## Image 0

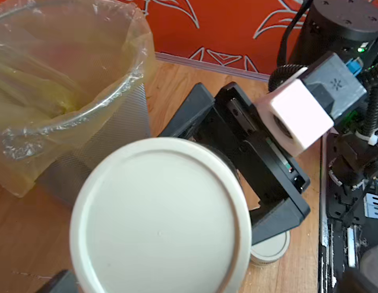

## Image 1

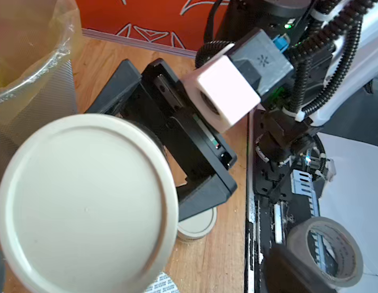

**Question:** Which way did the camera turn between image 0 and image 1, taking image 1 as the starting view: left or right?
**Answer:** left

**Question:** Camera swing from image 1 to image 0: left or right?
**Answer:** left

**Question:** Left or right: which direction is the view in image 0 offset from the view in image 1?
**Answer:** left

